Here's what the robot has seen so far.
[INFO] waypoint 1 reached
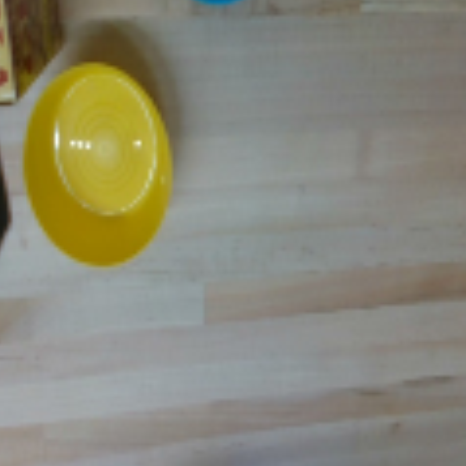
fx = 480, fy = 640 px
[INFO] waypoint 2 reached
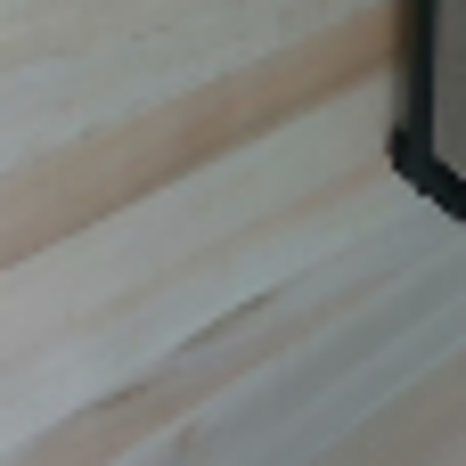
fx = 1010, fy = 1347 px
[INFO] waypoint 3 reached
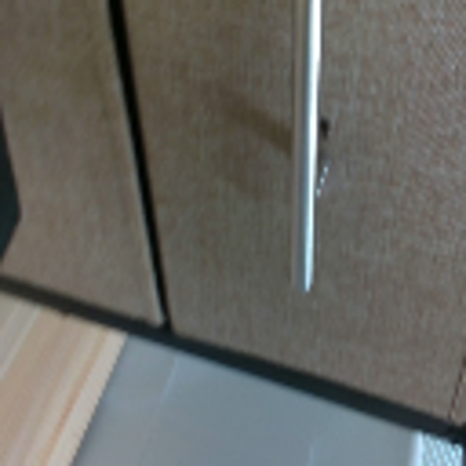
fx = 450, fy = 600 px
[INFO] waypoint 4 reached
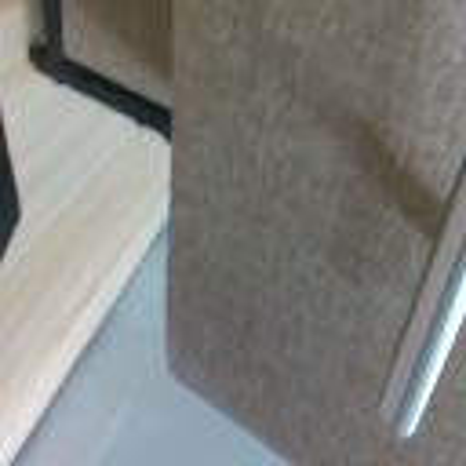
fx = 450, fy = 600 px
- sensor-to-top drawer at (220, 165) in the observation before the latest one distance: 26.6 centimetres
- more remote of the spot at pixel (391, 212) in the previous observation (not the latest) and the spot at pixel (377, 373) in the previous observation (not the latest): the spot at pixel (377, 373) in the previous observation (not the latest)
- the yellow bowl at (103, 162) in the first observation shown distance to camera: 42.2 centimetres
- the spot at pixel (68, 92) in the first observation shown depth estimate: 40.1 centimetres
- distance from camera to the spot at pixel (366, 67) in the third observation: 21.8 centimetres
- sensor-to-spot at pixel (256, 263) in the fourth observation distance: 17.9 centimetres
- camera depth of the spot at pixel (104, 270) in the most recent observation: 62.2 centimetres
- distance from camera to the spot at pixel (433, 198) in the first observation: 47.7 centimetres
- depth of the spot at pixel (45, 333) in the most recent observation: 51.7 centimetres
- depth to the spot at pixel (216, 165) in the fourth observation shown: 17.2 centimetres
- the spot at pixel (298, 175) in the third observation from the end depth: 56.8 centimetres
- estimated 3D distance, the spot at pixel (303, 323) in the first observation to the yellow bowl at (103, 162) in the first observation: 23.2 centimetres
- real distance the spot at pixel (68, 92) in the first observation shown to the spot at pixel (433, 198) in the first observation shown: 34.5 centimetres
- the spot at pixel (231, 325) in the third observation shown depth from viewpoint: 31.7 centimetres
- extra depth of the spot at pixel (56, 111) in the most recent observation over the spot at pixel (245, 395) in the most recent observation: 23.4 centimetres
